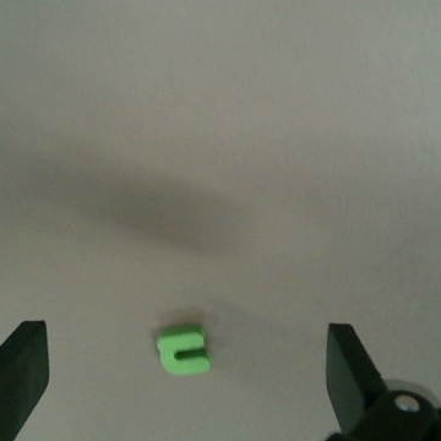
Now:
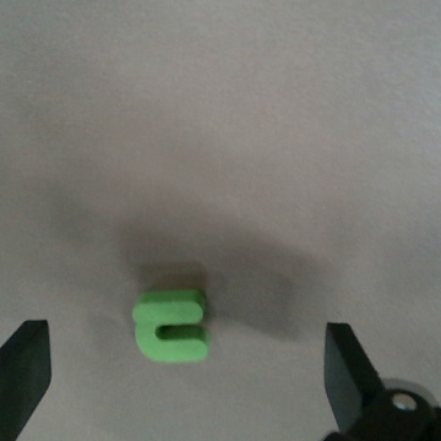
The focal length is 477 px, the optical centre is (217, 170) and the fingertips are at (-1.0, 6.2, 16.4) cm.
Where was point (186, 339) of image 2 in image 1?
[196, 358]
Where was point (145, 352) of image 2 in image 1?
[166, 368]
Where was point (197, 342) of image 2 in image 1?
[204, 359]
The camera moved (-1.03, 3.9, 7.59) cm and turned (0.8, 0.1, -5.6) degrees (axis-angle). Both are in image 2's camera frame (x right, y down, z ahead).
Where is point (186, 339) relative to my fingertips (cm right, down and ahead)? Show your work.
Same point in image 1: (196, 358)
Lens distortion: small
Without the rotation = (196, 358) rotated by (-0.8, -0.1, 5.6) degrees = (176, 363)
Shift in y = 363 - 339 = 24 px
Pixels from centre = 363 - 170 = 193 px
Depth = (focal length * move down - pixels from centre * move ahead) / shift = (477 * 3.9 - 193 * 7.59) / 24 = (1860.3 - 1464.87) / 24 = 395.43 / 24 = 16.5 cm
Right of the camera = (x - centre x) * depth / focal length = (186 - 217) * 16.5 / 477 = -1.1 cm
Down from the camera = (y - centre y) * depth / focal length = (339 - 170) * 16.5 / 477 = 5.8 cm
Offset = (right, down, depth) - fingertips = (-1.1, 5.8, 16.5) - (-1.0, 6.2, 16.4) = (-0.1, -0.4, 0.1) cm
If I closed now, would that point be between the fingertips? yes
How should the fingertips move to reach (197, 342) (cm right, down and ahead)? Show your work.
Same point in image 1: (204, 359)
Lens distortion: small, but the point shifts too little to triangulate reliably
Depth ≈ 16.2 cm
Right of the camera = (x - centre x) * depth / focal length = (197 - 217) * 16.2 / 477 = -0.7 cm
Down from the camera = (y - centre y) * depth / focal length = (342 - 170) * 16.2 / 477 = 5.8 cm
Offset = (right, down, depth) - fingertips = (-0.7, 5.8, 16.2) - (-1.0, 6.2, 16.4) = (0.3, -0.4, -0.2) cm
If I closed now, would that point be between the fingertips? yes
